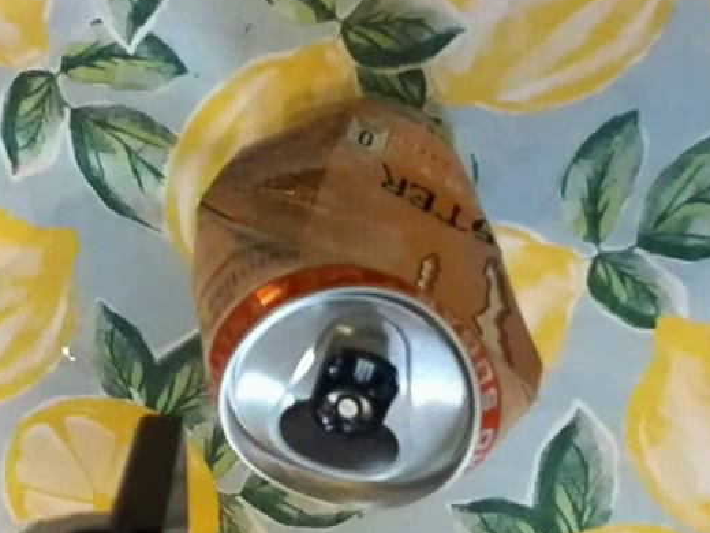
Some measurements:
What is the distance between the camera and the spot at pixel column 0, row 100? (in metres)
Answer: 0.319
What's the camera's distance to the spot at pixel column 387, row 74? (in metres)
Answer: 0.322
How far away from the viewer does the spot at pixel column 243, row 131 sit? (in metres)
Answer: 0.324
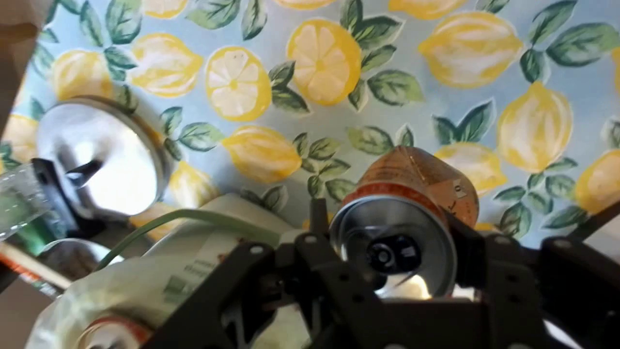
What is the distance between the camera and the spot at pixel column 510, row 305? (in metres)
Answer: 0.084
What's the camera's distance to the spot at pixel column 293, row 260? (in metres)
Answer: 0.120
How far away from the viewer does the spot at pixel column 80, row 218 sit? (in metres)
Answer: 0.457
